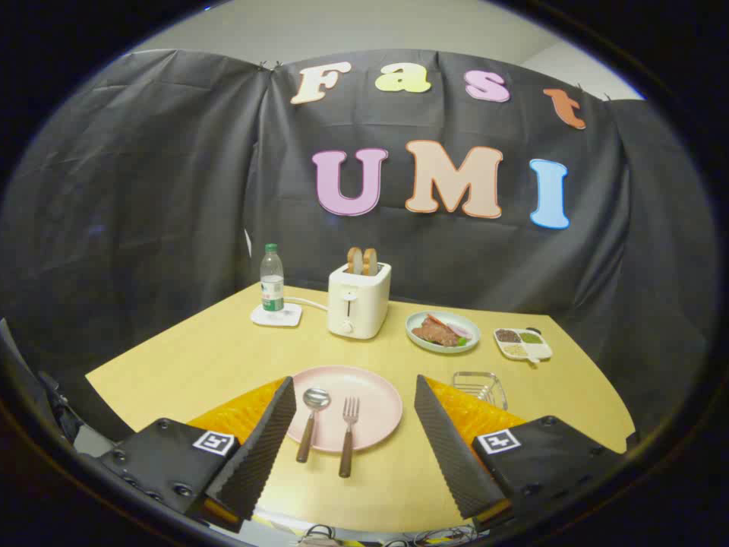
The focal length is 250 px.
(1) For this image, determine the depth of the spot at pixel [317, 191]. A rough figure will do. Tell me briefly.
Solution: Around 88 centimetres.
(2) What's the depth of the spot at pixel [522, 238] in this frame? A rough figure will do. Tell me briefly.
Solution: Estimated at 75 centimetres.
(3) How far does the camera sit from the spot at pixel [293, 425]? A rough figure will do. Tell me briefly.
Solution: Around 29 centimetres.
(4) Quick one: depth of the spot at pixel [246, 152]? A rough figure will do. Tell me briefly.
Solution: 84 centimetres or so.
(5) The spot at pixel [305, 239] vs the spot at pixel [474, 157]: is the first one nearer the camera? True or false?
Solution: false
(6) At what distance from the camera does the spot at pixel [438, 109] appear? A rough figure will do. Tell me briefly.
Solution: Looks like 70 centimetres.
